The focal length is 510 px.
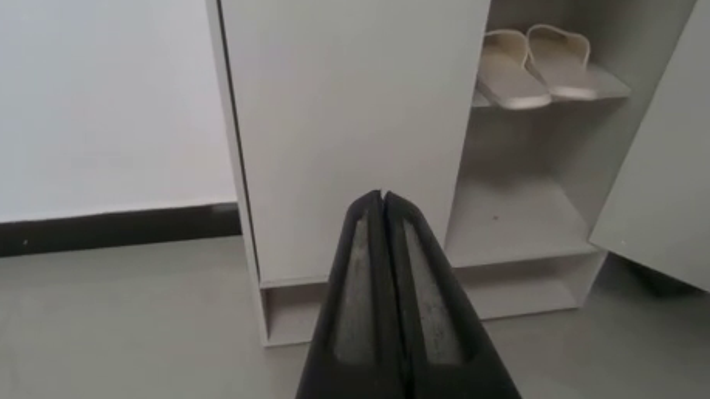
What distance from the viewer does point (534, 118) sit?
35.35 inches

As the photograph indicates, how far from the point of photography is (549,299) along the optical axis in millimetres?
828

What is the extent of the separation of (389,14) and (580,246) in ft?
1.546

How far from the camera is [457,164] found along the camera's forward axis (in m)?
0.587

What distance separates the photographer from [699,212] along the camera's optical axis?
25.02 inches

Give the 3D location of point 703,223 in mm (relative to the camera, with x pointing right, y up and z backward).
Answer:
(437, -31, -640)

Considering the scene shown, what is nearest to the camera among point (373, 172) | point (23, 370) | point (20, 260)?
point (373, 172)

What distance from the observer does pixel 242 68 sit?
463mm

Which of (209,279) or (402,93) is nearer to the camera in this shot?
(402,93)

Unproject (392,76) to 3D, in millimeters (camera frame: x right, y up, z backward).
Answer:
(35, 120, -503)

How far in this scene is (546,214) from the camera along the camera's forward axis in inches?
31.18

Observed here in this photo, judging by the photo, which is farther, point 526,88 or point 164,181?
point 164,181

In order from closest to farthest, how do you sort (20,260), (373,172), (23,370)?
(373,172), (23,370), (20,260)

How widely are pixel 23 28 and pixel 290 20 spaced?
449mm

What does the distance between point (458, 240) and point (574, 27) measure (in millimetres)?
362

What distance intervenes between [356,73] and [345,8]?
6.2 centimetres

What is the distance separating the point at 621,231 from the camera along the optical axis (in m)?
0.700

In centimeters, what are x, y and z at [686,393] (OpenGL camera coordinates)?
(48.7, -28.6, -73.3)

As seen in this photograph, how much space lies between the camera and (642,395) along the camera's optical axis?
72.5cm

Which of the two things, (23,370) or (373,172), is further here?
(23,370)

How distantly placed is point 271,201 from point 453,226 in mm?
318

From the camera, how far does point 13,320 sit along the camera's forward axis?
76.9cm

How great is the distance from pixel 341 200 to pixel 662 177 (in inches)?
15.86
